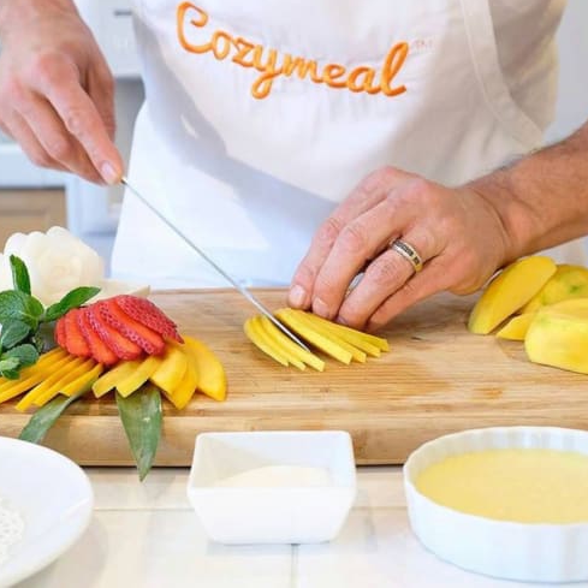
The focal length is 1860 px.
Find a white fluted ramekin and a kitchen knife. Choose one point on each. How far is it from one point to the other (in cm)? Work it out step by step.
White fluted ramekin: pixel (540, 538), depth ≈ 83.4 cm
Kitchen knife: pixel (215, 266), depth ≈ 109.2 cm
Difference across the image ≈ 20.3 cm
Depth difference = 109.2 - 83.4 = 25.8 cm
Straight-line distance = √(difference across the image² + depth difference²) = √(20.3² + 25.8²) = 32.8 cm
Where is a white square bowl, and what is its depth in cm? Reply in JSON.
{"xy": [272, 502], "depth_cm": 86.4}
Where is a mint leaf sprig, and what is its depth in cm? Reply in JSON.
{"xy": [25, 324], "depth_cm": 103.6}
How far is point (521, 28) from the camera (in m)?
1.258
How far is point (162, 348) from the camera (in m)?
1.020
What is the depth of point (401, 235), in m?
1.111
